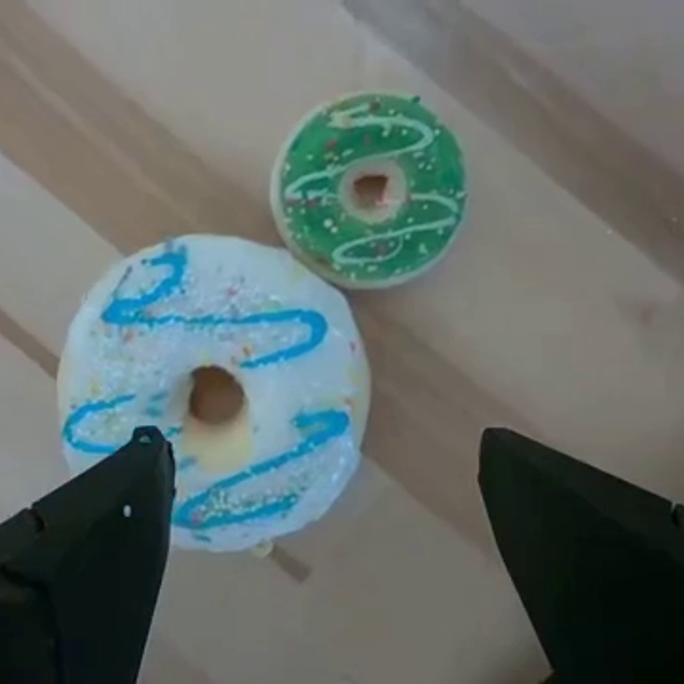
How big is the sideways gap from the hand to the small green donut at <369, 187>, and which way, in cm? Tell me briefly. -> For the small green donut at <369, 187>: 1.4 centimetres right.
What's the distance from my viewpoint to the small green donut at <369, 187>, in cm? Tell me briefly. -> About 15.0 centimetres.
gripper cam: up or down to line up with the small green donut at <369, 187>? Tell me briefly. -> Up, in the camera frame.
